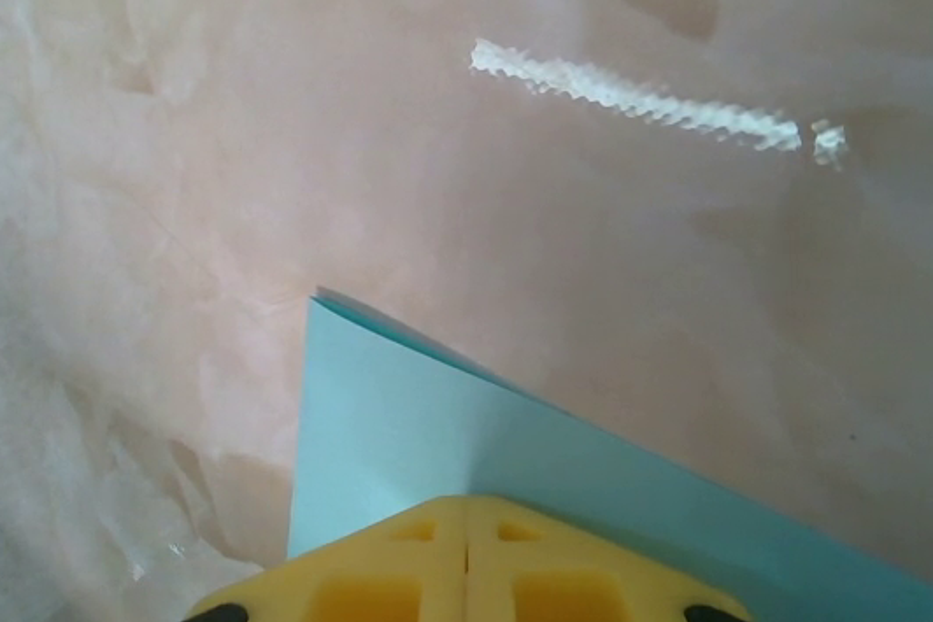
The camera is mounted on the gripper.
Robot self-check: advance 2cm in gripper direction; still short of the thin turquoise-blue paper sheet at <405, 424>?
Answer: nope
